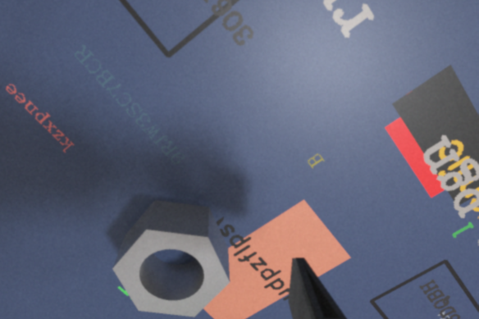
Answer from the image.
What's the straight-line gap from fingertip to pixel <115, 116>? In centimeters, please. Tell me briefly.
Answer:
5.9 centimetres from the fingertips.
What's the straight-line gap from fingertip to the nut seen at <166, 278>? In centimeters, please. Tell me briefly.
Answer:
4.4 centimetres from the fingertips.
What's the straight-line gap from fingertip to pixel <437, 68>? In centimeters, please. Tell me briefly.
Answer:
12.4 centimetres from the fingertips.
